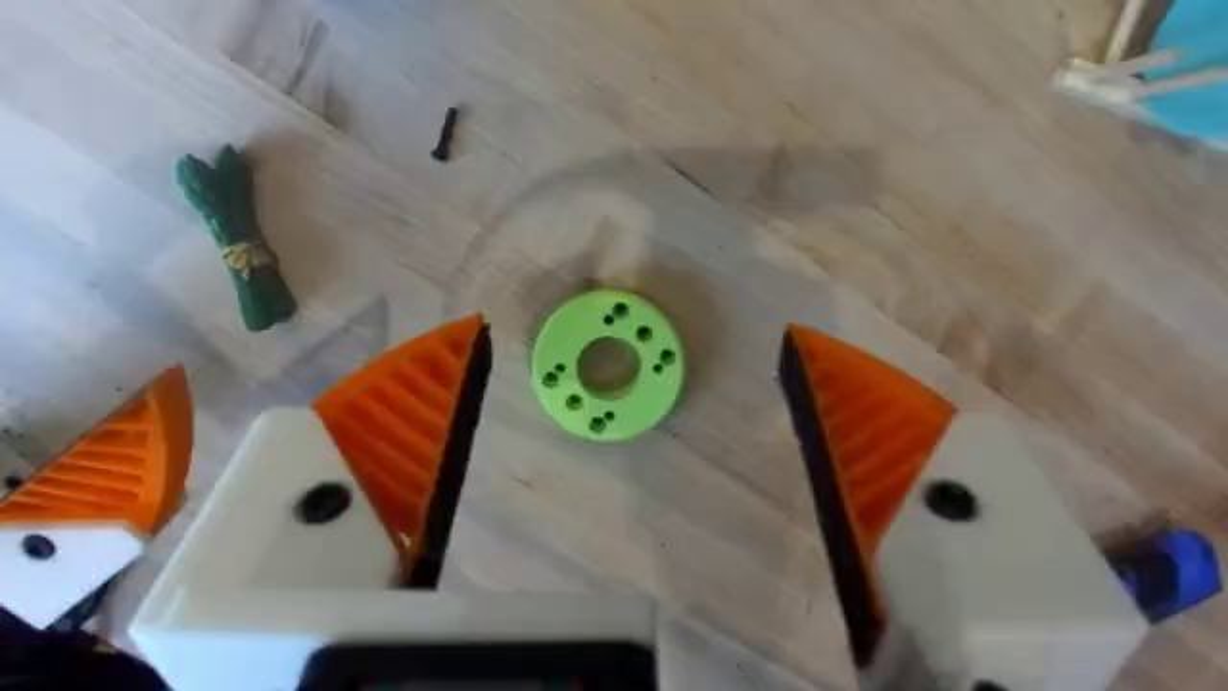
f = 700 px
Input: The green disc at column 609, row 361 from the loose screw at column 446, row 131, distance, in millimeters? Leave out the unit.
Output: 161
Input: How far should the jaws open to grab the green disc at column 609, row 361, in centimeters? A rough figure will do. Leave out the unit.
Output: 9
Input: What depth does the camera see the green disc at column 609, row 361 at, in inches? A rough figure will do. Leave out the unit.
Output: 16
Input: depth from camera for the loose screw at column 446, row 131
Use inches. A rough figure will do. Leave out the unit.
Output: 16
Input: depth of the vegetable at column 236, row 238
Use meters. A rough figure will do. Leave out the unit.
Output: 0.39
